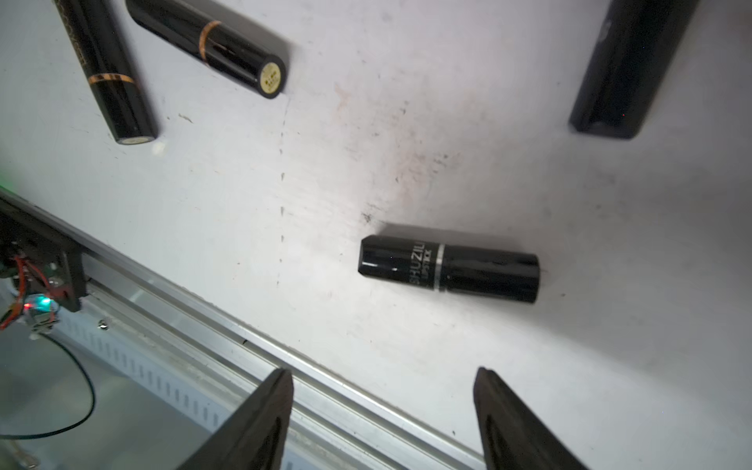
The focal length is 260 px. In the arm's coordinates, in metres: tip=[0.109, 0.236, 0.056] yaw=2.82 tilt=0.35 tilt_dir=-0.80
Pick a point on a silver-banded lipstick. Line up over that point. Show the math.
Silver-banded lipstick: at (448, 268)
Where the gripper would land: (410, 304)
Offset right in the picture ≈ 0.019 m
Offset up in the picture ≈ 0.031 m
Picture right, in the arm's axes = (cos(yaw), sin(yaw)) = (cos(2.82), sin(2.82)) = (-0.949, 0.316)
Picture up, in the arm's axes = (-sin(yaw), cos(yaw)) = (-0.316, -0.949)
Move = offset right × picture right + offset up × picture up = 0.019 × (-0.949, 0.316) + 0.031 × (-0.316, -0.949) = (-0.028, -0.023) m
New position = tip + move = (0.109, 0.236) + (-0.028, -0.023) = (0.081, 0.213) m
Distance to move = √((-0.028)² + (-0.023)²) = 0.036 m
Already lined up (within 0.02 m)? 0.036 ≥ 0.02, so no
